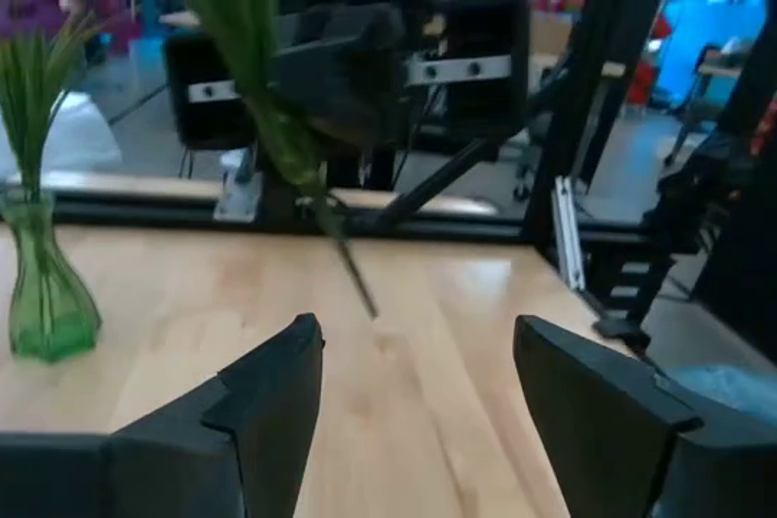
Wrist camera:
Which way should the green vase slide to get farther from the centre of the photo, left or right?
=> left
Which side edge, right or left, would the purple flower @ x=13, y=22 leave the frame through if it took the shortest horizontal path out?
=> left
